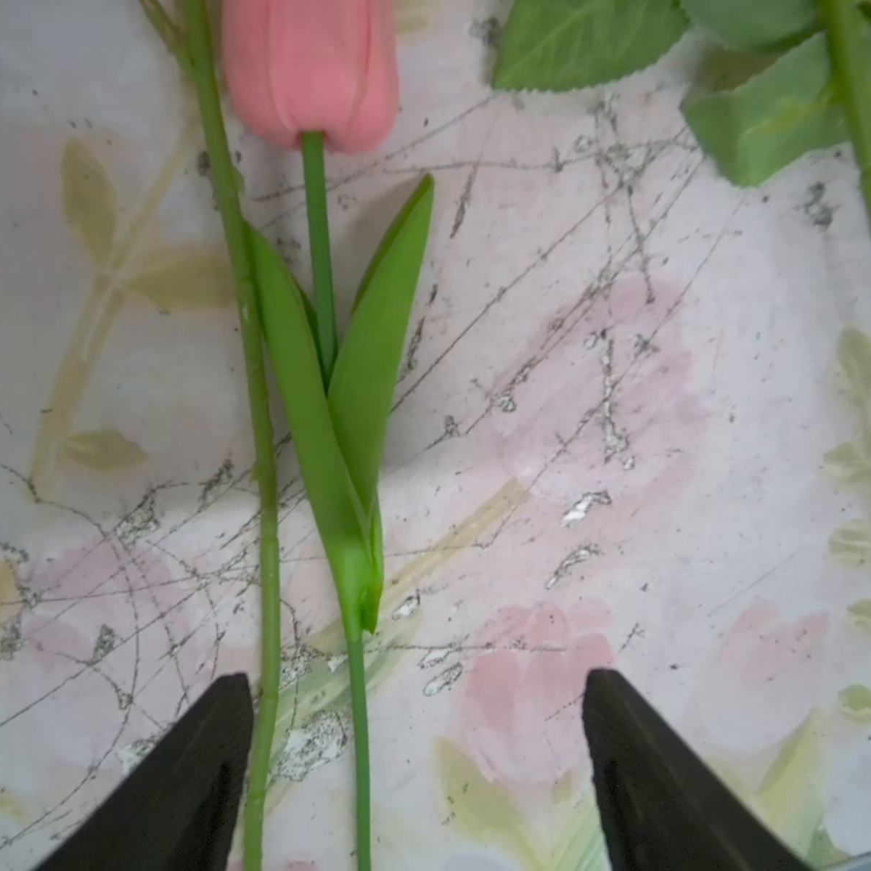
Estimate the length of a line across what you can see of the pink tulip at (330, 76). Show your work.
Real size ~ 3.4 cm
Edges: (226, 76), (397, 76)
Apparent size = 397 - 226 = 171 px
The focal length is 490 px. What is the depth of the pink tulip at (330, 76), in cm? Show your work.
Depth = focal length * real size / apparent size = 490 * 3.4 / 171 = 9.7 cm
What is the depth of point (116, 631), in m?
0.147
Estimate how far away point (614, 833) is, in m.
0.085
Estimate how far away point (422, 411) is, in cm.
14.5
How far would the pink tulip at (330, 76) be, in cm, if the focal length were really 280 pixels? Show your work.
Depth = focal length * real size / apparent size = 280 * 3.4 / 171 = 5.6 cm
